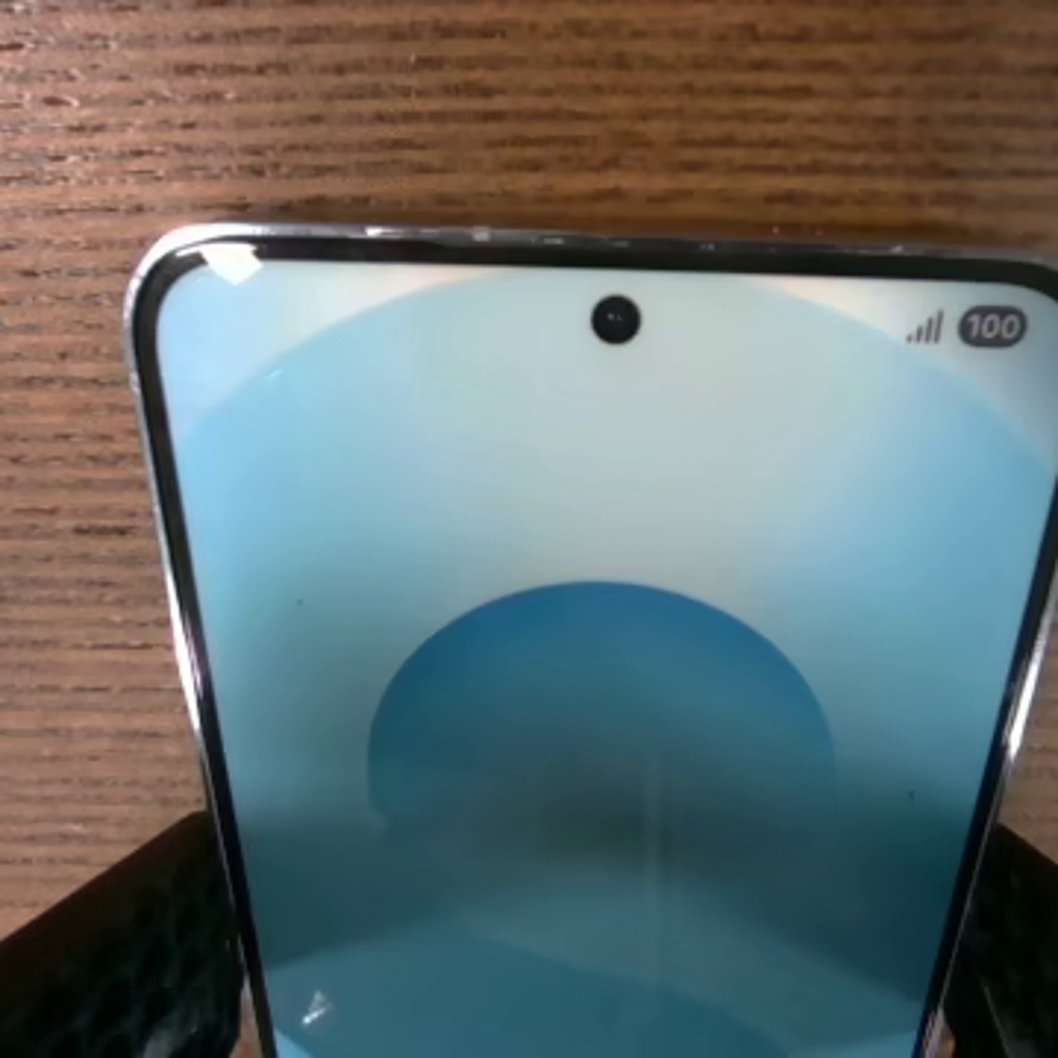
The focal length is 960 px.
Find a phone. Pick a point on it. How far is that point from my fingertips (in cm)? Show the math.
Where the fingertips would meet: at (592, 869), depth ≈ 9.5 cm
Phone: at (615, 498), depth ≈ 7.0 cm
Ahead = object depth − fingertip depth = 7.0 − 9.5 = -2.5 cm
Right of the fingertips ≈ 0.2 cm
Down from the fingertips ≈ -3.6 cm
Straight-line distance = √(ahead² + right² + down²) = √((-2.5)² + 0.2² + (-3.6)²) = 4.4 cm
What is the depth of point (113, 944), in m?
0.070
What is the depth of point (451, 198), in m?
0.072
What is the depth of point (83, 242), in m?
0.073
